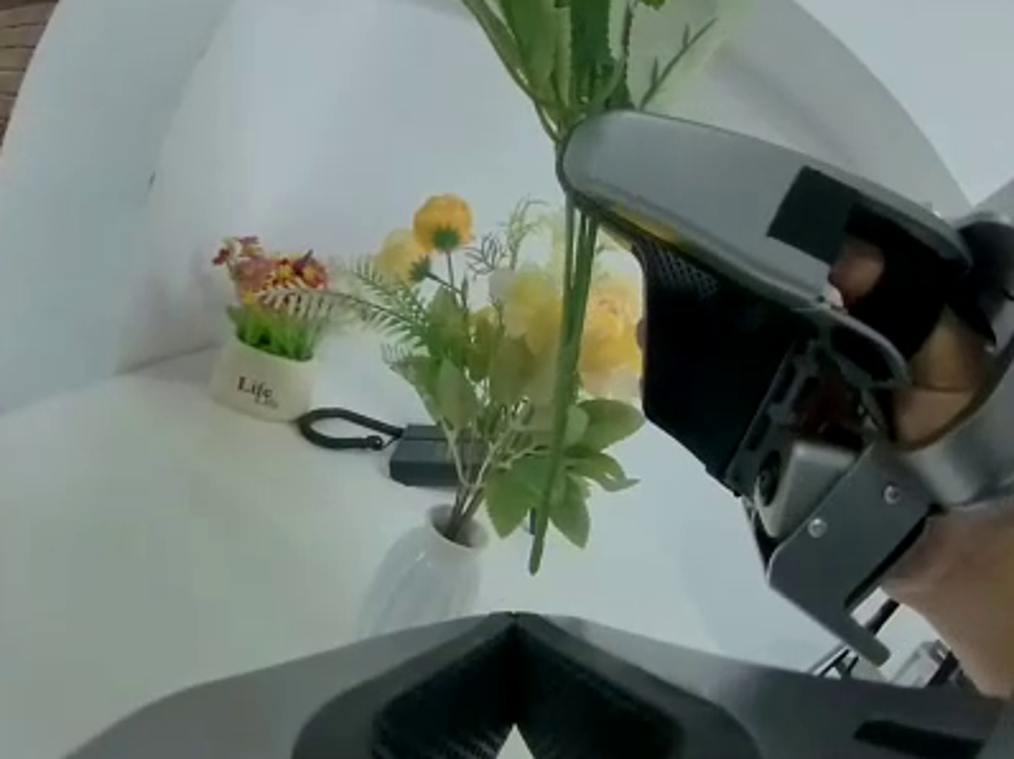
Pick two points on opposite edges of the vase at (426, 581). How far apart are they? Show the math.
Real span ≈ 5.4 cm
Edge pixels: (382, 560), (471, 604)
Span in pixels = sqrt((471 - 382)^2 + (604 - 560)^2) = 99 px
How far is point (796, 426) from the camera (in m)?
0.120
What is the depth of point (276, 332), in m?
0.378
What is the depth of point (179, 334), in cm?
40.2
